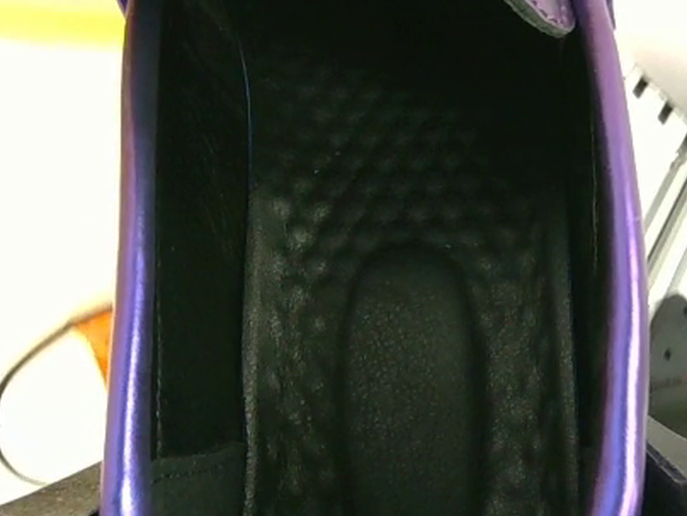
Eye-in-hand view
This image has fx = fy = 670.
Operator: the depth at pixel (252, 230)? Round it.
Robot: About 14 cm
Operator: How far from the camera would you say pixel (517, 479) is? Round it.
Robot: About 12 cm
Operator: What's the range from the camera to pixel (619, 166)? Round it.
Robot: About 9 cm
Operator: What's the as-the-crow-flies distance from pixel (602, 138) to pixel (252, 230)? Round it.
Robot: About 7 cm
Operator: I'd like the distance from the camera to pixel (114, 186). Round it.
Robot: About 34 cm
